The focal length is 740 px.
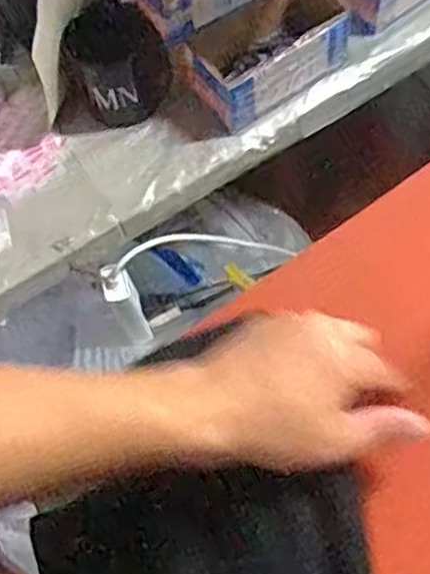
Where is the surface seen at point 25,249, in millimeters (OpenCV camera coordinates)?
(-181, -37, 716)

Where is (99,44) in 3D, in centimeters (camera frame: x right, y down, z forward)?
(-11.2, -23.4, 69.9)

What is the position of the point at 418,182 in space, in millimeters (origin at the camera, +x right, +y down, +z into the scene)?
(155, -79, 550)

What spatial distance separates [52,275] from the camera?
2.356 feet

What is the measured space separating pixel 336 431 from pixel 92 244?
1.244 feet

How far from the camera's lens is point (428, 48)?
79.4 centimetres

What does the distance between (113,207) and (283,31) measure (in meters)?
0.27

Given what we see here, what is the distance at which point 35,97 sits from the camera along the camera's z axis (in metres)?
0.77

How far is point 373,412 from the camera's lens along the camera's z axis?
16.91 inches

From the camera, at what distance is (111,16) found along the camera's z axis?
69.0cm

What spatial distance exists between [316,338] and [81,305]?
0.52m

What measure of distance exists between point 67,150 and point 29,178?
1.87 inches

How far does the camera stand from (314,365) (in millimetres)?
414

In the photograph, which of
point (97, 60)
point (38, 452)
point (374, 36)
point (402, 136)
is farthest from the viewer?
point (402, 136)

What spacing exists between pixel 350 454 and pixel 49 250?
399 millimetres

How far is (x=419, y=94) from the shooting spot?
974 millimetres

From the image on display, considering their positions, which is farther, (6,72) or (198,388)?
(6,72)

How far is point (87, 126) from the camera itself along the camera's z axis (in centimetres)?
75.8

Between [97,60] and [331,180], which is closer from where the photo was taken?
[97,60]

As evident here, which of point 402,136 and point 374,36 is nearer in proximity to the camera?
point 374,36

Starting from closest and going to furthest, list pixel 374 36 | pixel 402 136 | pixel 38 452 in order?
pixel 38 452
pixel 374 36
pixel 402 136

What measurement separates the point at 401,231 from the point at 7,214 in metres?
0.39

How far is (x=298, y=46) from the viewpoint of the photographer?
2.275 feet
